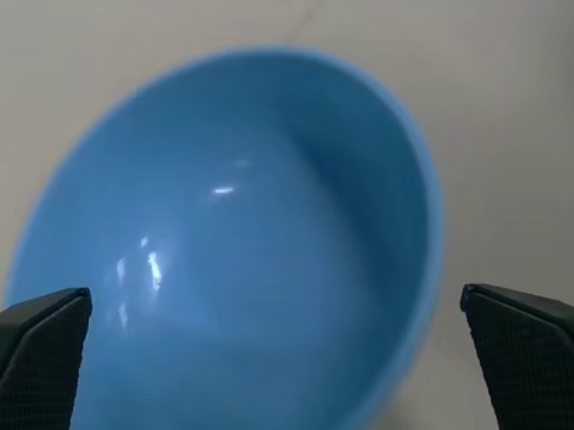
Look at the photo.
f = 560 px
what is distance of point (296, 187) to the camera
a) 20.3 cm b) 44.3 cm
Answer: a
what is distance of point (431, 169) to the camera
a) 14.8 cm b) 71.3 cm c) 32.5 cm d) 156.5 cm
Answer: a
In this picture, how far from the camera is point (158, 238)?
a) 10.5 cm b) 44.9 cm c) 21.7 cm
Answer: c
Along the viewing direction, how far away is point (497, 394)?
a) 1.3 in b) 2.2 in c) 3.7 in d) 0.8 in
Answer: c
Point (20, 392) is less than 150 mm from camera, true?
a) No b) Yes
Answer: b
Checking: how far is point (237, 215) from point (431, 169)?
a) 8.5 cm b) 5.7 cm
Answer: a
